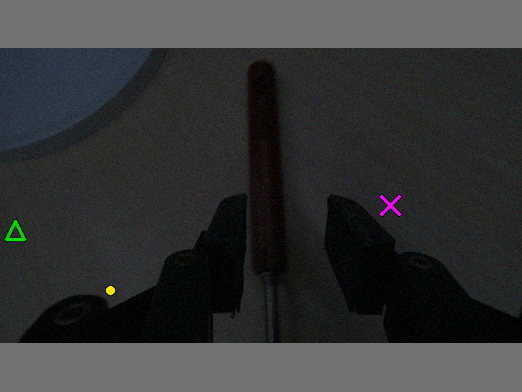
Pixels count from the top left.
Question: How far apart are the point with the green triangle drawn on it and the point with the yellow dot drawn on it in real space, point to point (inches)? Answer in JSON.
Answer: {"result_in": 3.0}

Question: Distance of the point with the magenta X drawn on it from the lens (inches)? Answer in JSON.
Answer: {"result_in": 5.6}

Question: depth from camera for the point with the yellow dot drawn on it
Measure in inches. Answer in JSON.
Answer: {"result_in": 5.7}

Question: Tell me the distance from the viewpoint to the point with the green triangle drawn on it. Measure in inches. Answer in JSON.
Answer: {"result_in": 6.4}

